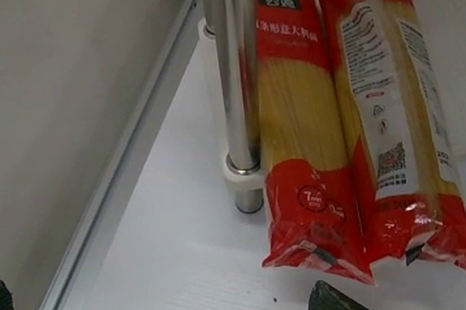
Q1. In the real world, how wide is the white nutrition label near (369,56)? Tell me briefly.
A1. Around 30 millimetres, I'd say.

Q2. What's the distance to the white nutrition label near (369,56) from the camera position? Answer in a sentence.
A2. It's about 400 millimetres away.

